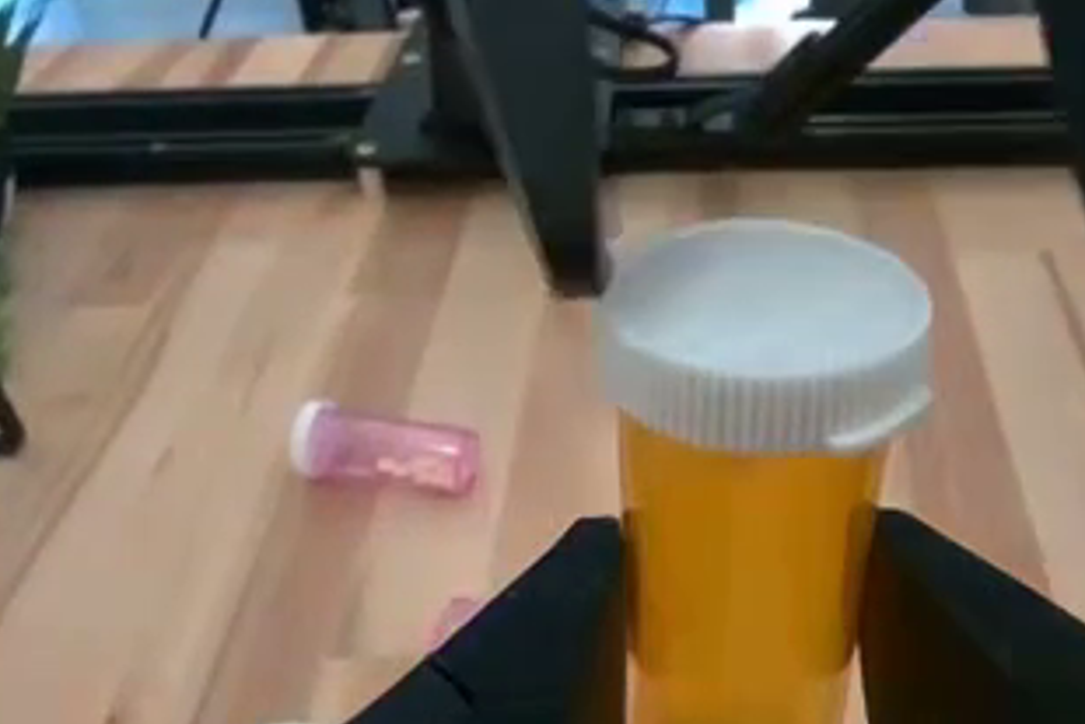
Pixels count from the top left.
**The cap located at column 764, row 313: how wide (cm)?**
2.4

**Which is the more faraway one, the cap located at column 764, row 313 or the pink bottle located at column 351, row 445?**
pink bottle

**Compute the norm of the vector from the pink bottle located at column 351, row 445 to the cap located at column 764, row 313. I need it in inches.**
13.0

